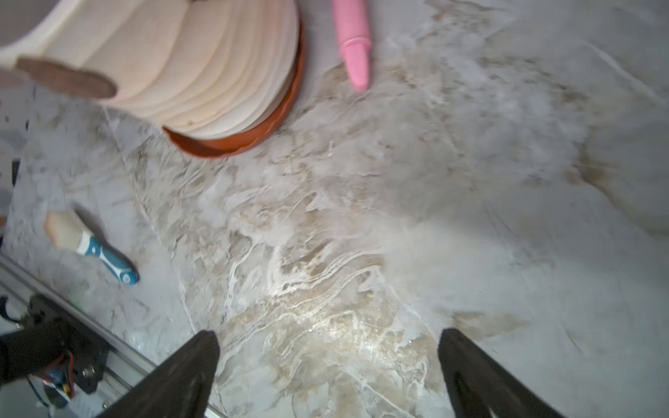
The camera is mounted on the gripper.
Camera frame vertical offset sign from the tool axis for the terracotta saucer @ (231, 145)	Up
sideways move to the terracotta saucer	Left: 12cm
the terracotta saucer along-axis offset from fingertips	21cm
